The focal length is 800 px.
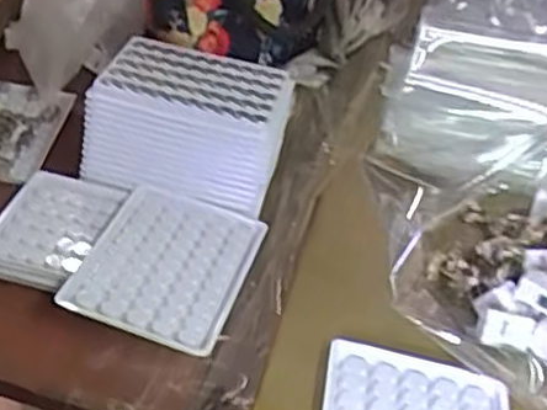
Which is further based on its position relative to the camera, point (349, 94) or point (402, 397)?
point (349, 94)

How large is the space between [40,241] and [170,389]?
129 millimetres

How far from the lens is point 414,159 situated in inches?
23.28

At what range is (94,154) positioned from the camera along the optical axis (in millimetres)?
541

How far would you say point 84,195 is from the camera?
21.23 inches

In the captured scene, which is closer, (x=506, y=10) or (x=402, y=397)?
(x=402, y=397)

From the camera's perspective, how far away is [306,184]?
59.7 cm

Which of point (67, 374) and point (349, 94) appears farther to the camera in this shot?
point (349, 94)

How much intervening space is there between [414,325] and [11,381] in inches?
8.59

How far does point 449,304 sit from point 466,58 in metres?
0.289

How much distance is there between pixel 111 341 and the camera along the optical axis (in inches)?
17.93

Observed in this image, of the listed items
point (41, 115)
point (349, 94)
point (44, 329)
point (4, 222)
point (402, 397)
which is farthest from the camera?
point (349, 94)

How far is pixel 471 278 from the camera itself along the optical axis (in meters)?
0.464

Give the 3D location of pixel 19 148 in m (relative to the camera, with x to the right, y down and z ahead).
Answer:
(-0.190, -0.042, 0.593)

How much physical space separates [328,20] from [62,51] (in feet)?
0.829

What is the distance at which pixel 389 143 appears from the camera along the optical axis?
607 millimetres

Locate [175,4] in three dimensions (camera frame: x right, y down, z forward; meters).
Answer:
(-0.075, -0.154, 0.612)

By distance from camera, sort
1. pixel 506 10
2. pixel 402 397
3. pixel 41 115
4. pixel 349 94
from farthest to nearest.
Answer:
pixel 506 10
pixel 349 94
pixel 41 115
pixel 402 397

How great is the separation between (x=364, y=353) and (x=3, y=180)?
291 mm

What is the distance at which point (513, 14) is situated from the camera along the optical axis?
0.854m

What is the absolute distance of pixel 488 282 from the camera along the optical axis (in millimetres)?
453

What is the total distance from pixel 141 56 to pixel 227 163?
11.4 centimetres

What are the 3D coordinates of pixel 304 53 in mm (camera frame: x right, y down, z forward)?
(29, -138, 732)
